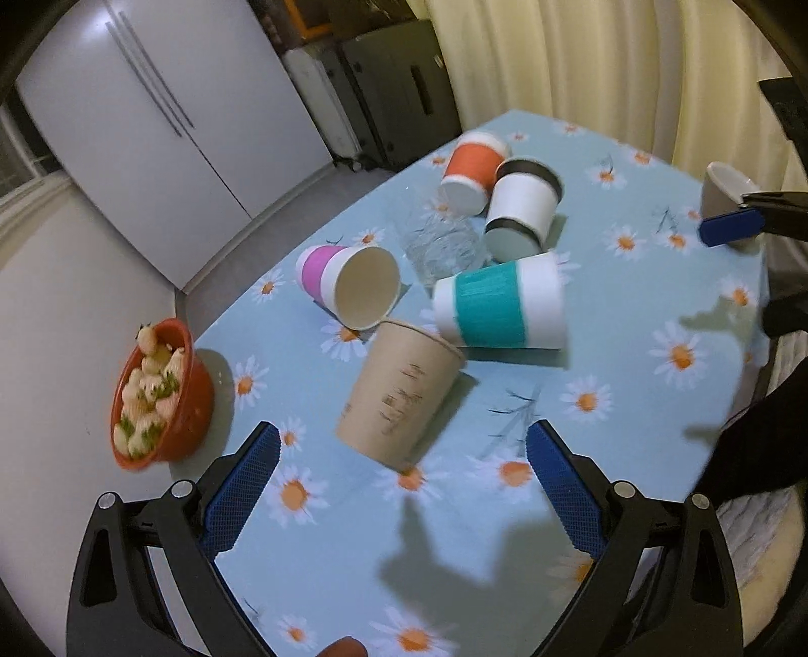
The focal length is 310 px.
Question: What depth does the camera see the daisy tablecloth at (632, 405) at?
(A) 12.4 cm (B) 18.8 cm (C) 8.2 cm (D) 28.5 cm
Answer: (B) 18.8 cm

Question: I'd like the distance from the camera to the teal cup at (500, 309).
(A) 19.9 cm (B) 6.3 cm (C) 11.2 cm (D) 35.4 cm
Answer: (A) 19.9 cm

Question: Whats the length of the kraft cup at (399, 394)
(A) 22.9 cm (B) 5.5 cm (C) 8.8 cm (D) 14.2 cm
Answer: (C) 8.8 cm

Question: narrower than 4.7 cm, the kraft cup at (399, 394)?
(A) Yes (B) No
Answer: (B) No

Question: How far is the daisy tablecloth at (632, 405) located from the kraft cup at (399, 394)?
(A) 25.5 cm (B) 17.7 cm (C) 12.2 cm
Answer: (B) 17.7 cm

